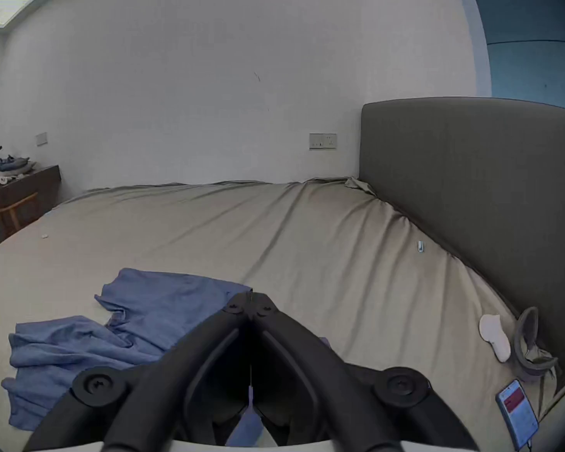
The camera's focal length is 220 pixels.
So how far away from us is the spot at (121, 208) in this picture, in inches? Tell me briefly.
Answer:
In camera coordinates, the spot at (121, 208) has a depth of 35.7in.
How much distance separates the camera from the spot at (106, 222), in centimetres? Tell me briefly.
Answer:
The distance between the lens and the spot at (106, 222) is 75.8cm.
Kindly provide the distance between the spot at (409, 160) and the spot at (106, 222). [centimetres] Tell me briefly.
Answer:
The 3D distance between the spot at (409, 160) and the spot at (106, 222) comes to 134.8cm.
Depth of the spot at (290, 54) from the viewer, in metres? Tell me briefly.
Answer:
Along the camera's viewing axis, the spot at (290, 54) is 1.014m out.
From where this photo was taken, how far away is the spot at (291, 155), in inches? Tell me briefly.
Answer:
The spot at (291, 155) sits 51.2in from the camera.
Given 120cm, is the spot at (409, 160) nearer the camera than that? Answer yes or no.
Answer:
yes
